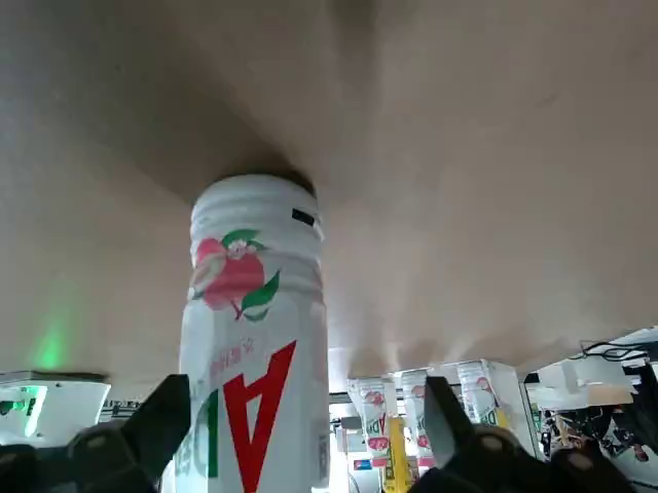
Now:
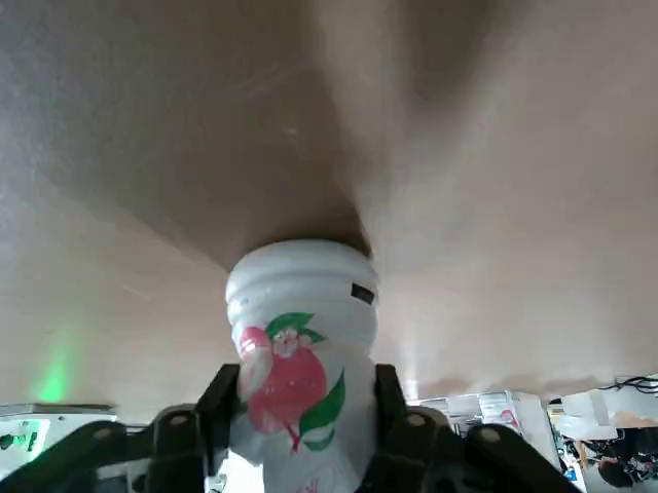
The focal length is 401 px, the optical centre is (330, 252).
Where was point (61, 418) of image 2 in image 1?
[58, 385]
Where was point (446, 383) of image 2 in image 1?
[424, 348]
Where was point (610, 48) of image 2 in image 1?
out of view
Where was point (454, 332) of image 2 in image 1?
[416, 279]
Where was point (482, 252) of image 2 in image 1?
[421, 184]
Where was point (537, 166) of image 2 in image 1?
[444, 99]
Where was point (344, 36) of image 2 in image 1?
out of view
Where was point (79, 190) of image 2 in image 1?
[91, 116]
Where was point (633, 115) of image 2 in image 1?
[504, 54]
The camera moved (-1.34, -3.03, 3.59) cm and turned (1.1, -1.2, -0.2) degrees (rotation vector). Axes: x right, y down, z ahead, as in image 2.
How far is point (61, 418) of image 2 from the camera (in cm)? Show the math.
Same point in image 1: (58, 385)
Lens distortion: small
Without the rotation = (58, 385) rotated by (-1.1, 1.2, 0.2) degrees = (68, 391)
Shift in y = 391 - 418 = -27 px
Pixels from centre = 391 - 252 = 139 px
Depth = (focal length * move down - pixels from centre * move ahead) / shift = (401 * (-3.03) - 139 * 3.59) / (-27) = (-1215.03 - 499.01) / (-27) = -1714.04 / (-27) = 63.5 cm
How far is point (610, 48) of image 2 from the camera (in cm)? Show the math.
Same point in image 1: out of view, so can't triangulate
Depth ≈ 8.1 cm
